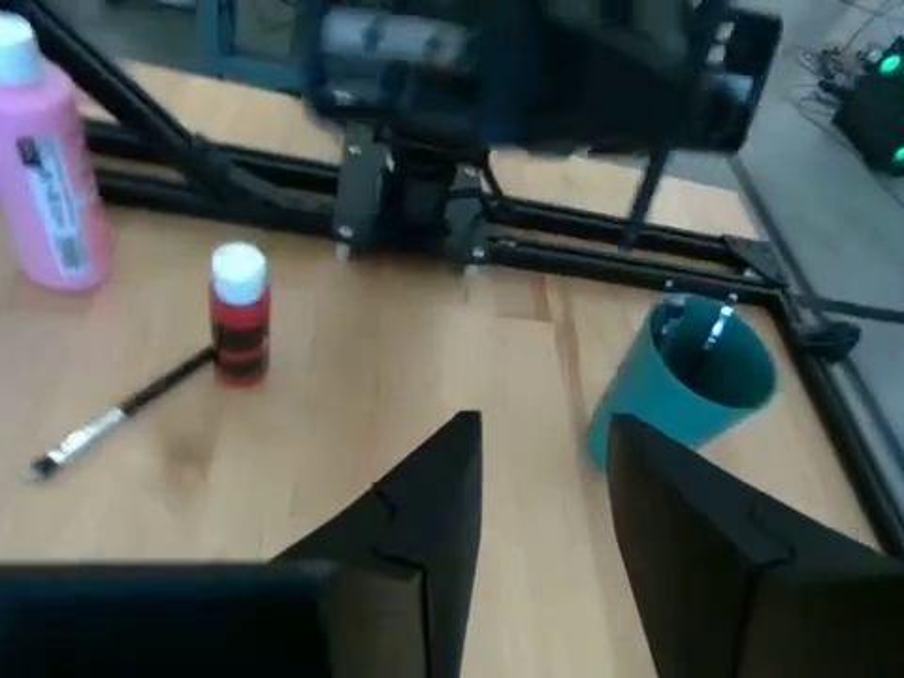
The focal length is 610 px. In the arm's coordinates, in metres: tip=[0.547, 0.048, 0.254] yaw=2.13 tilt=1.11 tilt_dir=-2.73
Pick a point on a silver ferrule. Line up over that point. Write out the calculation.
Silver ferrule: pixel (76, 443)
Spot straight below the gripper: below the image
Error right in the image ≈ -0.181 m
Error up in the image ≈ 0.120 m
Image right, in the arm's axes = (cos(yaw), sin(yaw)) = (cos(2.13), sin(2.13)) = (-0.531, 0.848)
Image up, in the arm's axes = (-sin(yaw), cos(yaw)) = (-0.848, -0.531)
Move = error right × image right + error up × image up = -0.181 × (-0.531, 0.848) + 0.120 × (-0.848, -0.531) = (-0.006, -0.217) m
Goal = tip + move = (0.547, 0.048) + (-0.006, -0.217) = (0.541, -0.169) m
Length of the move = √((-0.006)² + (-0.217)²) = 0.217 m
Lined up to begin with (within 0.02 m)? 0.217 ≥ 0.02, so no
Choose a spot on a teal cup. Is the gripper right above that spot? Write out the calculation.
Teal cup: pixel (678, 398)
Spot straight below the gripper: below the image
Error right in the image ≈ 0.140 m
Error up in the image ≈ 0.142 m
Image right, in the arm's axes = (cos(yaw), sin(yaw)) = (cos(2.13), sin(2.13)) = (-0.531, 0.848)
Image up, in the arm's axes = (-sin(yaw), cos(yaw)) = (-0.848, -0.531)
Move = error right × image right + error up × image up = 0.140 × (-0.531, 0.848) + 0.142 × (-0.848, -0.531) = (-0.195, 0.043) m
Goal = tip + move = (0.547, 0.048) + (-0.195, 0.043) = (0.352, 0.091) m
Length of the move = √((-0.195)² + 0.043²) = 0.200 m
Lined up (within 0.02 m)? 0.200 ≥ 0.02, so no
